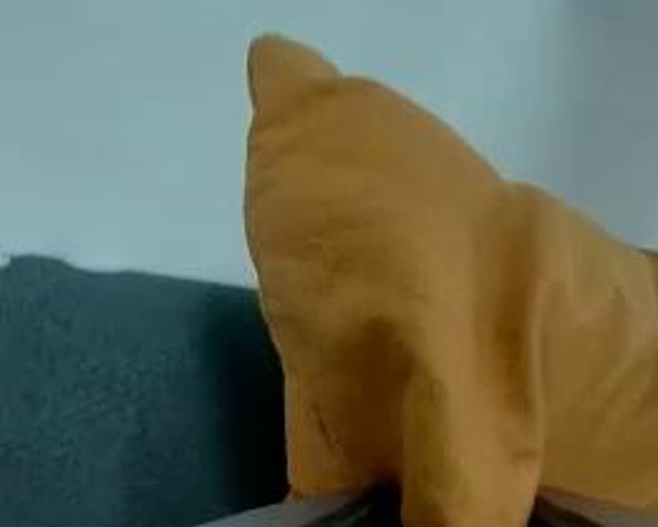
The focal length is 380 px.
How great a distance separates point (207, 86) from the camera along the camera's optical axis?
0.221 m

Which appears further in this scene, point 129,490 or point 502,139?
point 502,139

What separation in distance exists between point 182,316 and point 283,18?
0.179m

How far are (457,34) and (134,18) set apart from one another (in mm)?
196

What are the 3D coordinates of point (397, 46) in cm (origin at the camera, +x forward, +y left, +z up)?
(22.5, -3.6, 13.7)

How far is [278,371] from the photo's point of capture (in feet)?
0.747

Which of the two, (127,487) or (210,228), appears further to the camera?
(210,228)

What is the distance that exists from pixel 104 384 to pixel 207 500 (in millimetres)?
83

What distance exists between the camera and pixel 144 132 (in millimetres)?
223

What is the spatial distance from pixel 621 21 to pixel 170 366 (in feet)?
1.338

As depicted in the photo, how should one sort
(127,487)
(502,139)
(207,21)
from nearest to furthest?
(127,487) < (207,21) < (502,139)

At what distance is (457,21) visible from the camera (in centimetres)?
22.3

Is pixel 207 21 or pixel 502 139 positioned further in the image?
pixel 502 139

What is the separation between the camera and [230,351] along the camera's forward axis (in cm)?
22.1

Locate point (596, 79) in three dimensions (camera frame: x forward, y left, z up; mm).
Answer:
(239, -200, 154)

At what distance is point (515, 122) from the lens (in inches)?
9.59

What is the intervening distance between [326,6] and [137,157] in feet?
0.460

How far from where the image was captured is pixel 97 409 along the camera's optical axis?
0.631 feet

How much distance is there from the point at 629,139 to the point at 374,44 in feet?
0.752

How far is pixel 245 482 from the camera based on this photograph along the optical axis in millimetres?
203

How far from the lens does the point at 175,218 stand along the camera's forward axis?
23.8 cm

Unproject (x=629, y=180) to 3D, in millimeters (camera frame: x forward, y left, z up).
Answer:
(265, -256, 81)

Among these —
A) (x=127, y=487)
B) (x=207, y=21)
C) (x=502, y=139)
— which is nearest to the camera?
(x=127, y=487)
